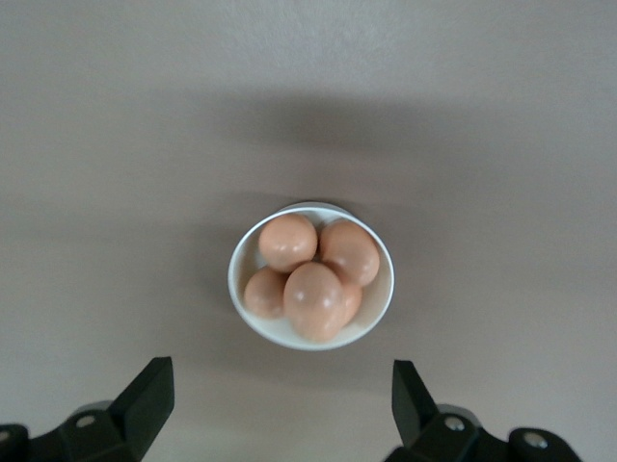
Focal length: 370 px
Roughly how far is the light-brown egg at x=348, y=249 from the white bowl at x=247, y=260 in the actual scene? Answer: 7.8 centimeters
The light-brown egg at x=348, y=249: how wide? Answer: 4.9 centimeters
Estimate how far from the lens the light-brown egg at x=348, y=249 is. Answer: 25.8 centimeters
